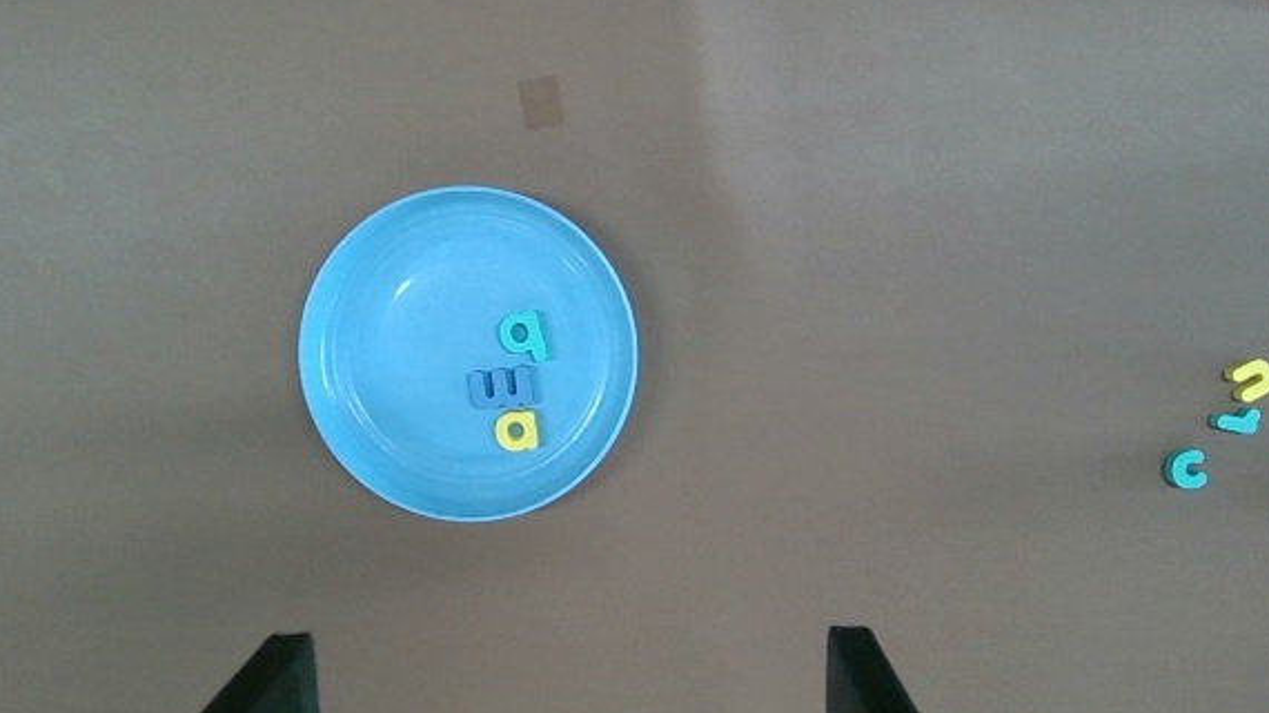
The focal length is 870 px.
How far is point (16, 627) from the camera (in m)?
0.542
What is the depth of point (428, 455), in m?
0.529
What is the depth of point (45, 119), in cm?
51.2
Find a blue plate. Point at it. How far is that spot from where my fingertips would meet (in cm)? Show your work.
Where the fingertips would meet: pixel (576, 645), depth ≈ 16.4 cm
Blue plate: pixel (468, 353), depth ≈ 52.5 cm
Ahead = object depth - fingertip depth = 52.5 - 16.4 = 36.1 cm
Right of the fingertips ≈ -8.8 cm
Down from the fingertips ≈ -4.2 cm
Distance = √(ahead² + right² + down²) = √(36.1² + (-8.8)² + (-4.2)²) = 37.4 cm
